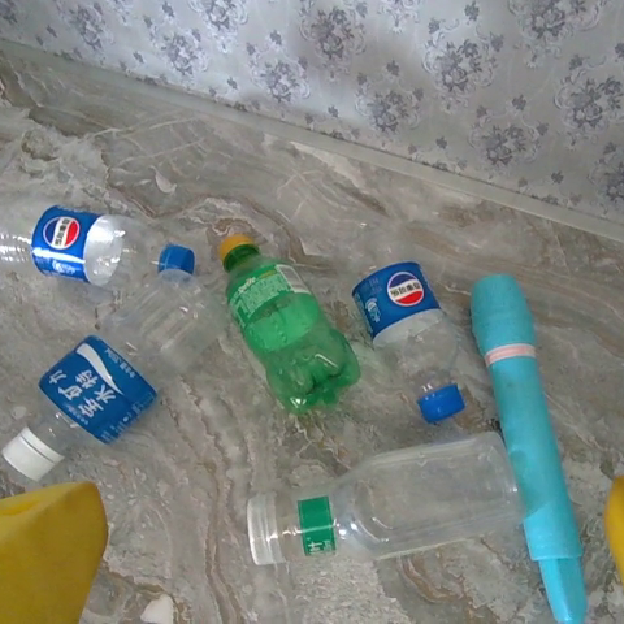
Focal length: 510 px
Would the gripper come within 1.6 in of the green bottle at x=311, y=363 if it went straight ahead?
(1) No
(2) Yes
(1)
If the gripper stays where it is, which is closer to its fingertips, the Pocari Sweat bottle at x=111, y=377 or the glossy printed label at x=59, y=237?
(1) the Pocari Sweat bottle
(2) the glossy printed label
(1)
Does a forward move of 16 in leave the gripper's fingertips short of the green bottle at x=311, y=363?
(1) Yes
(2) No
(2)
